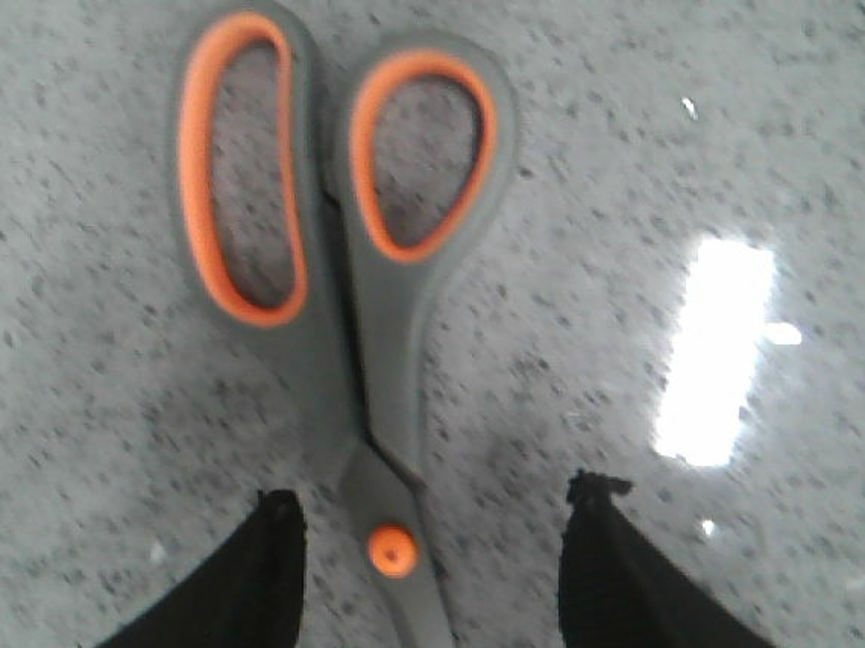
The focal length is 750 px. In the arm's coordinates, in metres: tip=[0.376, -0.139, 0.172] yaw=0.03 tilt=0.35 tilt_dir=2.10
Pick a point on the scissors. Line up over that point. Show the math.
Scissors: pixel (342, 345)
Going straight down, the gripper lands at: (468, 468)
Gap right in the picture ≈ -0.028 m
Gap up in the picture ≈ 0.028 m
Picture right, in the arm's axes = (cos(yaw), sin(yaw)) = (cos(0.03), sin(0.03)) = (1.000, 0.030)
Picture up, in the arm's axes = (-sin(yaw), cos(yaw)) = (-0.030, 1.000)
Move = gap right * picture right + gap up * picture up = -0.028 * (1.000, 0.030) + 0.028 * (-0.030, 1.000) = (-0.029, 0.027) m
Goal = tip + move = (0.376, -0.139) + (-0.029, 0.027) = (0.347, -0.112) m
Distance to move = sqrt((-0.029)^2 + 0.027^2) = 0.040 m
Already lined up (within 0.02 m)? 0.040 >= 0.02, so no
